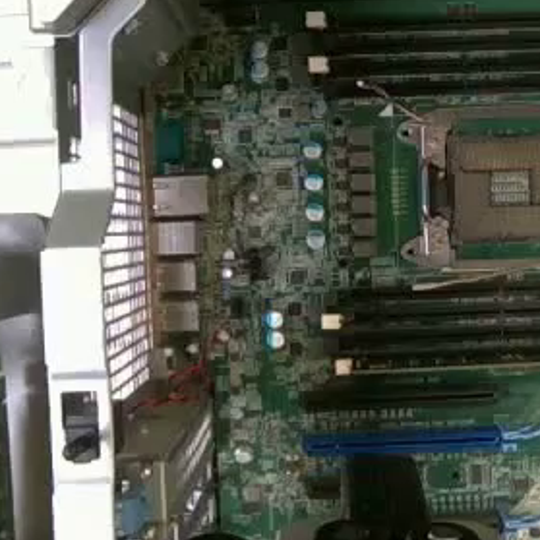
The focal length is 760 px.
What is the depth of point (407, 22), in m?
0.35
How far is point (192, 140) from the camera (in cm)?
35.5
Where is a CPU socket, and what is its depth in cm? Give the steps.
Position in the image: (510, 177)
Opposite edges: (505, 107), (508, 266)
Span in pixels = √((508 − 505)² + (266 − 107)²) = 159 px
Real span ≈ 7.4 cm
Distance = focal length × real span ÷ span in pixels = 760 × 7.4 ÷ 159 = 35.4 cm
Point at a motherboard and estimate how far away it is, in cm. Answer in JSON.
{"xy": [492, 240], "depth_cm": 35.3}
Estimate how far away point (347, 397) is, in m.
0.35
